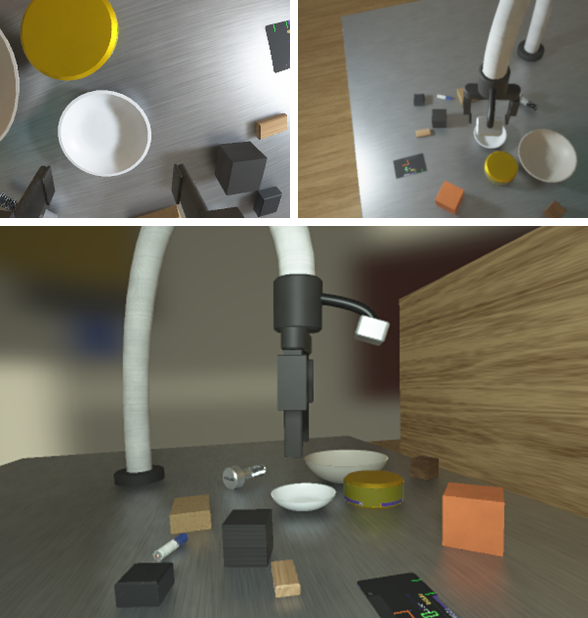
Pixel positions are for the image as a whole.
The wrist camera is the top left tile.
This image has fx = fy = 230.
> How distant is the cube near 239,167 from the block near 270,126?
(A) 67 mm (B) 137 mm
A
> What's the range from the camera to the can near 68,30?
(A) 245 mm (B) 117 mm (C) 81 mm (D) 169 mm
D
> Can you tell how far the cube near 239,167 is from the camera?
(A) 212 mm (B) 130 mm
A
